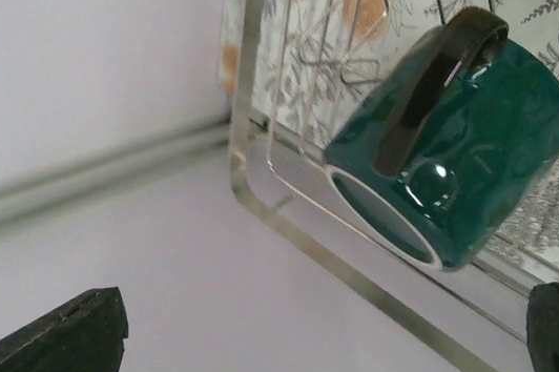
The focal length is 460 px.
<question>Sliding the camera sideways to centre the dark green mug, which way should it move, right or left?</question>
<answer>Right</answer>
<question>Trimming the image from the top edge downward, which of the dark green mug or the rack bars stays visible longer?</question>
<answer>The rack bars</answer>
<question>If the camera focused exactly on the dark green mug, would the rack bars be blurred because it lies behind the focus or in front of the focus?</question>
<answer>Behind the focus</answer>
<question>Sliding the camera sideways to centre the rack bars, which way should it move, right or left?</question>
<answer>Right</answer>
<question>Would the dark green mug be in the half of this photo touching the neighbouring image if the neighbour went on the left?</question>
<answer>No</answer>
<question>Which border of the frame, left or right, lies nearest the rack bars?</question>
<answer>Right</answer>
